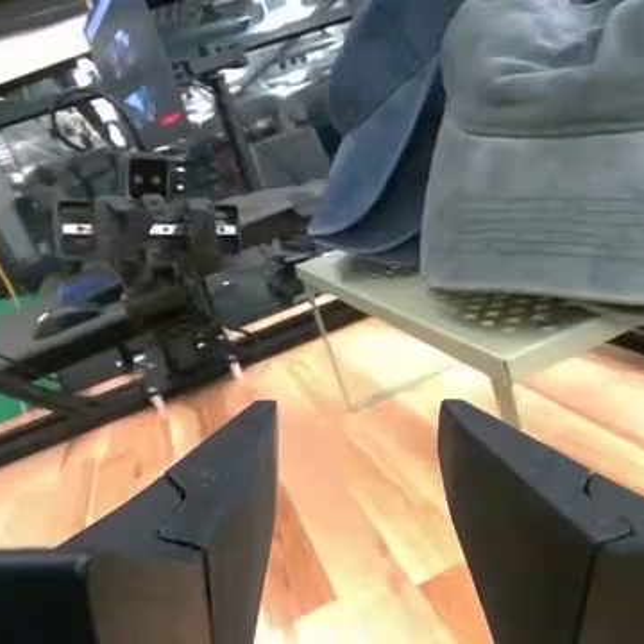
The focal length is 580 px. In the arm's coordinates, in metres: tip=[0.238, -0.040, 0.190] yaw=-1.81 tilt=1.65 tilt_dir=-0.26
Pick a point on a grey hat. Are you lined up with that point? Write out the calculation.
Grey hat: pixel (625, 145)
Where the gripper would land if lowered vertically: below the image
Offset right in the image ≈ 0.130 m
Offset up in the image ≈ 0.153 m
Image right, in the arm's axes = (cos(yaw), sin(yaw)) = (cos(-1.81), sin(-1.81)) = (-0.237, -0.972)
Image up, in the arm's axes = (-sin(yaw), cos(yaw)) = (0.972, -0.237)
Move = offset right × image right + offset up × image up = 0.130 × (-0.237, -0.972) + 0.153 × (0.972, -0.237) = (0.118, -0.163) m
Goal = tip + move = (0.238, -0.040) + (0.118, -0.163) = (0.356, -0.203) m
Distance to move = √(0.118² + (-0.163)²) = 0.201 m
Lined up (within 0.02 m)? 0.201 ≥ 0.02, so no
